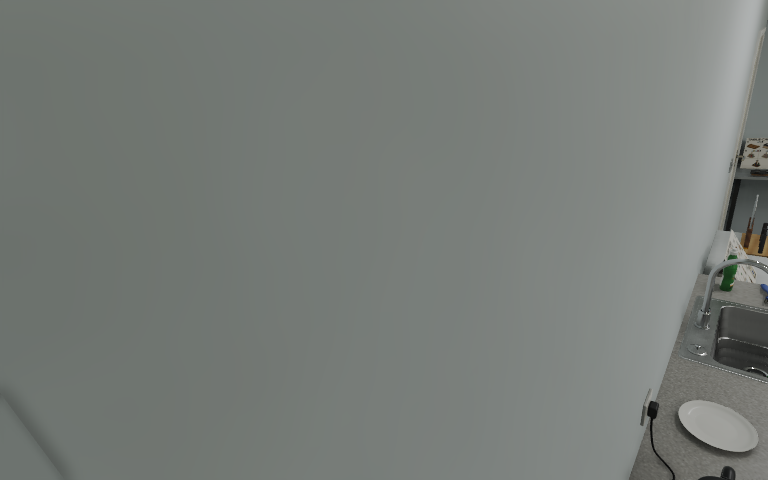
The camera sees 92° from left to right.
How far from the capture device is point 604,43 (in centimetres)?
34.2

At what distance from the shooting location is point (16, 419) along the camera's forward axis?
3.41 inches

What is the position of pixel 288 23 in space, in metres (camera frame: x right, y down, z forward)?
(-0.031, -0.070, 0.121)

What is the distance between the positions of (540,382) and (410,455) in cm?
20.8

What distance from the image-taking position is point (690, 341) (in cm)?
160.7

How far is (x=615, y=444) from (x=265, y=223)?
3.293ft

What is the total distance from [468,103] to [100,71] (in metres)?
0.16

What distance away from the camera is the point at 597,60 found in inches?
13.24

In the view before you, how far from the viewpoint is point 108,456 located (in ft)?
0.34

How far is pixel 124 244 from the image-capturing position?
99 millimetres

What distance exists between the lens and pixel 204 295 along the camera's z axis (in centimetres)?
11.6

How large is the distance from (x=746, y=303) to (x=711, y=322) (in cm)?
26.0

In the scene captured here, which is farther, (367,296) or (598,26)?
(598,26)

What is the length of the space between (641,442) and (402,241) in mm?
1519

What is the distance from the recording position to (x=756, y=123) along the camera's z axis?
3637 mm

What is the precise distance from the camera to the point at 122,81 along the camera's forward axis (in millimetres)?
93

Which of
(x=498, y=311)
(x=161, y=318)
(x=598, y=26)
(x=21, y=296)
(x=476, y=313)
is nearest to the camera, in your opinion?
(x=21, y=296)

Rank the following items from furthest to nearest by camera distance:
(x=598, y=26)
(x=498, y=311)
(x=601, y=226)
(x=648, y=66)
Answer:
(x=648, y=66) > (x=601, y=226) > (x=598, y=26) > (x=498, y=311)

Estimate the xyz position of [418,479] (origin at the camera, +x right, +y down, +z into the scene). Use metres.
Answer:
(0.021, 0.148, 0.230)

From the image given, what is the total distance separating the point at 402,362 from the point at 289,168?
0.12 metres

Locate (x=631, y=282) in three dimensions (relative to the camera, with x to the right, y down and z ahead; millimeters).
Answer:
(425, 73, 641)

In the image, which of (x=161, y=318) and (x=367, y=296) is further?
(x=367, y=296)

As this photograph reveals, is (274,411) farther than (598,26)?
No
